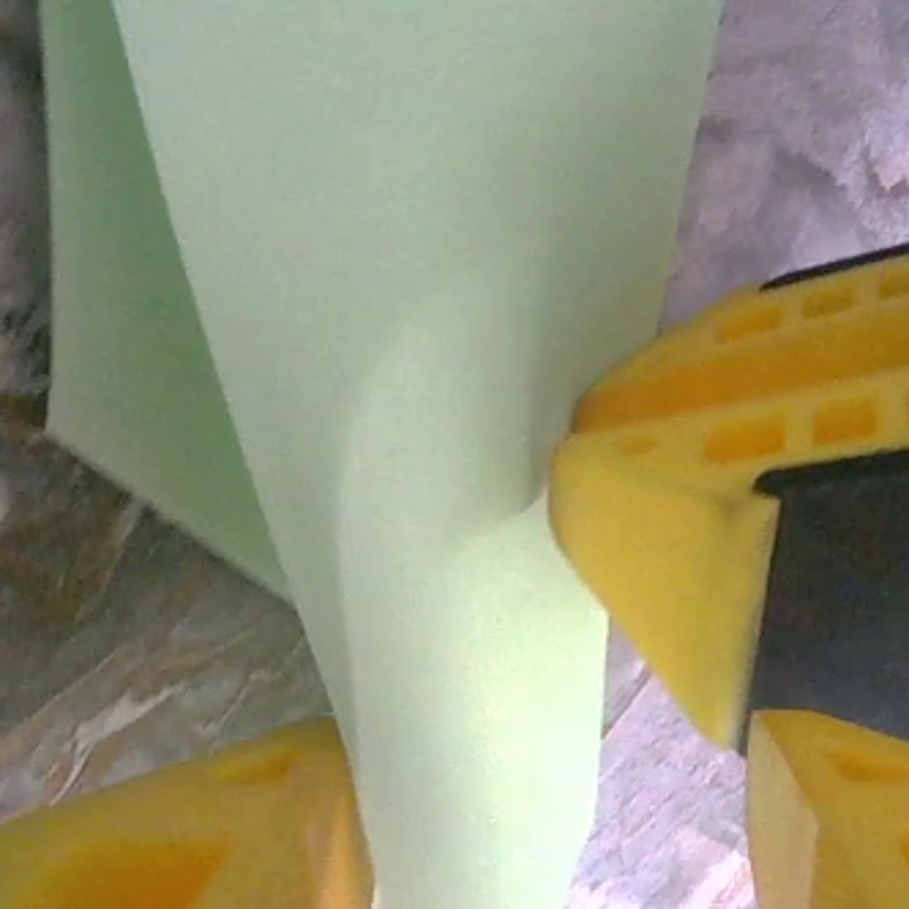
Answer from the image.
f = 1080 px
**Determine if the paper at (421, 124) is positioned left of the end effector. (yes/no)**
Yes.

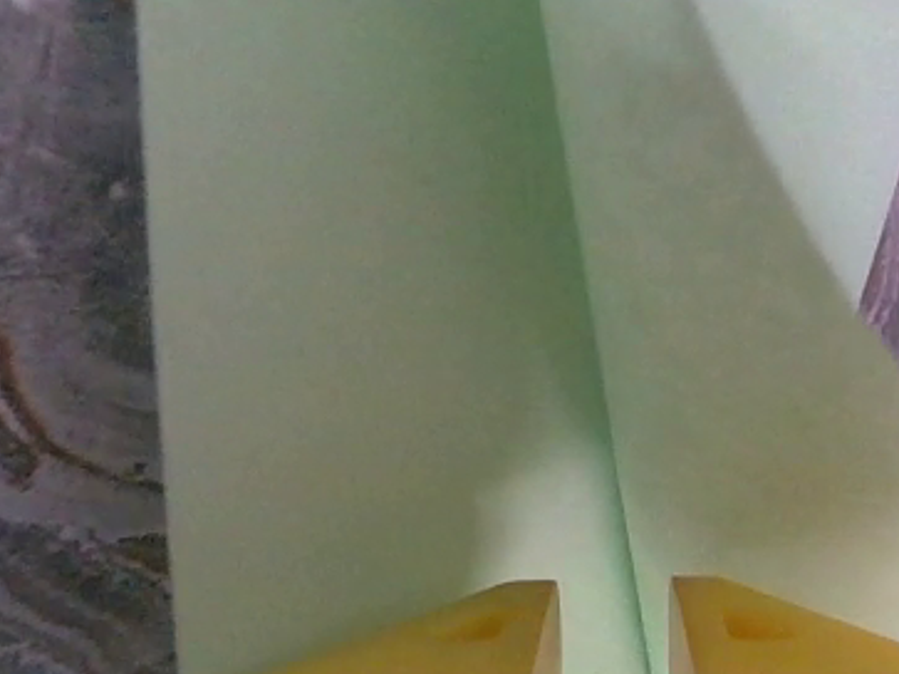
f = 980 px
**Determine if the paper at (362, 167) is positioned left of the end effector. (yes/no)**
Yes.

